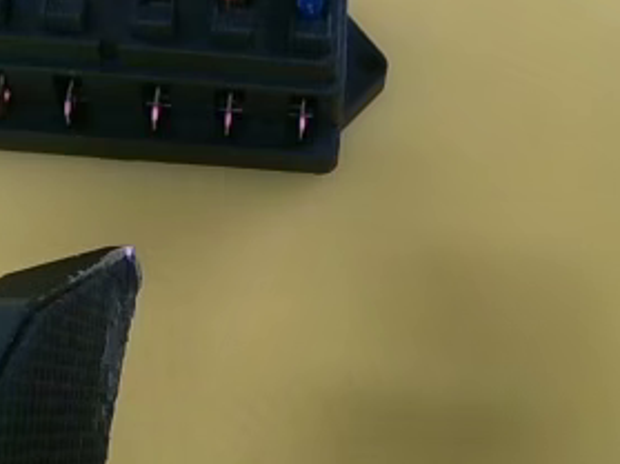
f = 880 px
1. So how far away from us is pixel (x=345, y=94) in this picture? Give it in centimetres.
about 19.2 cm
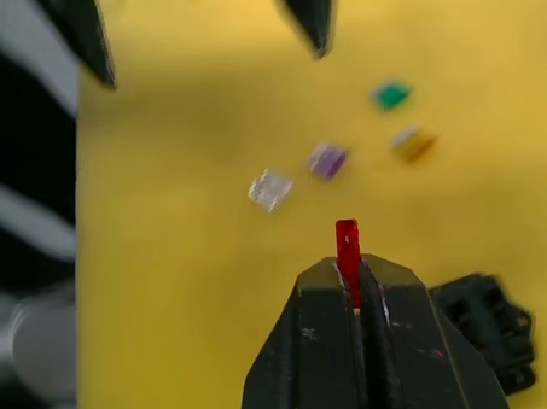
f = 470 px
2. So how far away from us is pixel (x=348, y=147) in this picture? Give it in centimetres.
about 28.4 cm
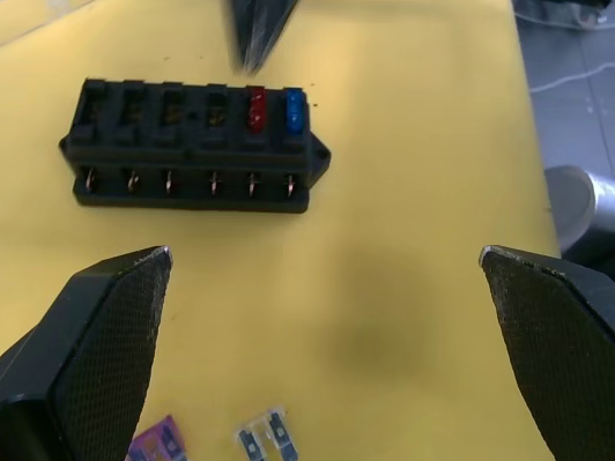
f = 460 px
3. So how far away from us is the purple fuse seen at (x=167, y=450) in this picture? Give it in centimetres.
about 13.8 cm
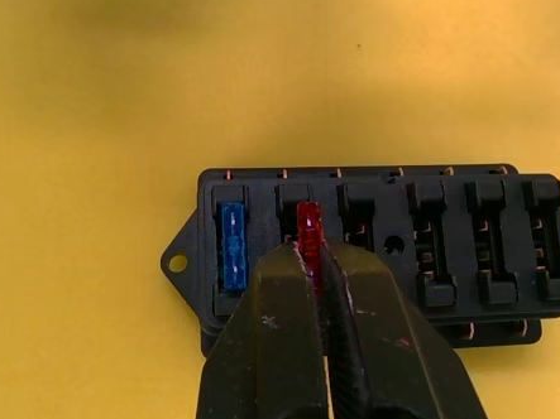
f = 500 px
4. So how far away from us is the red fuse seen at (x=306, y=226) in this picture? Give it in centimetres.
about 11.4 cm
